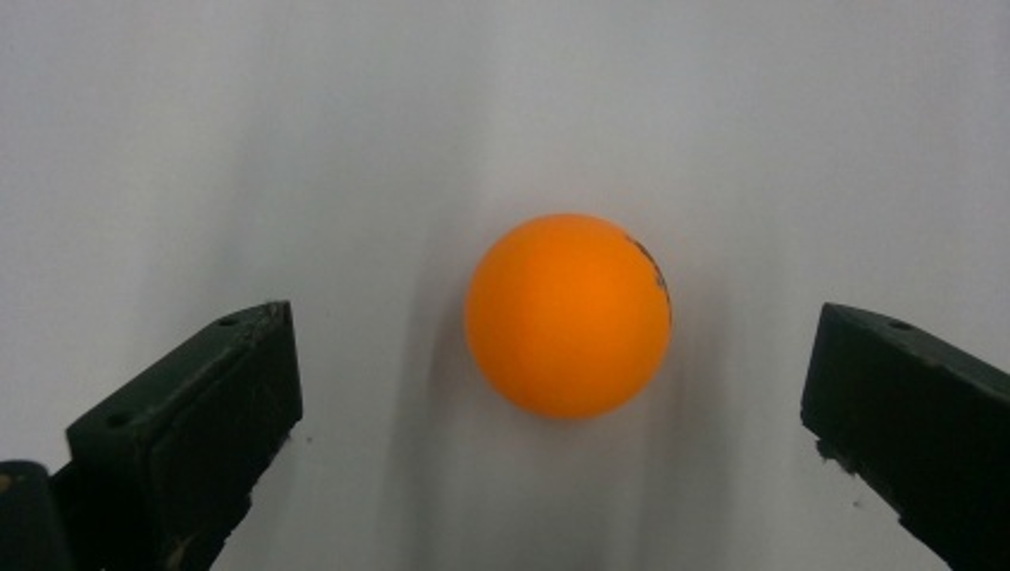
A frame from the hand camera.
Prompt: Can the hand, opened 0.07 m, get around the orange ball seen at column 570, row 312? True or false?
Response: true

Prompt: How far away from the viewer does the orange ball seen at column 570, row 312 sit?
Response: 0.090 m or so.

